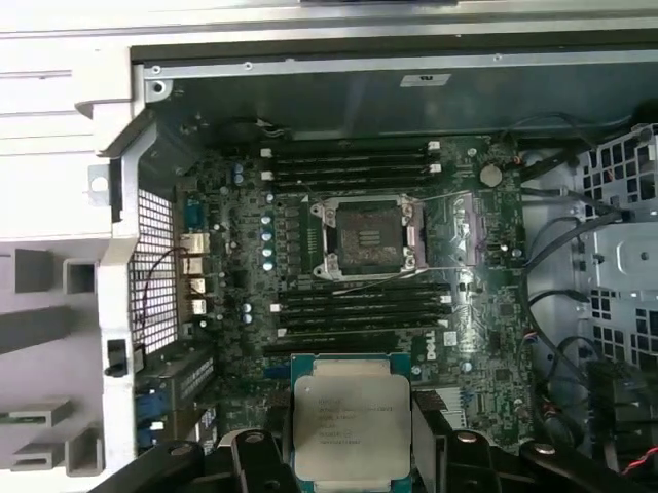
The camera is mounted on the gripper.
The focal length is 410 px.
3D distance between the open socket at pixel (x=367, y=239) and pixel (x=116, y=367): 0.22 metres
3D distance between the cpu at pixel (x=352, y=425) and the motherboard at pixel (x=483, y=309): 0.26 metres
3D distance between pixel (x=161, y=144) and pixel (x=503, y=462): 0.25 metres
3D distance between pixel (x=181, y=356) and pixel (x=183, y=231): 0.11 metres
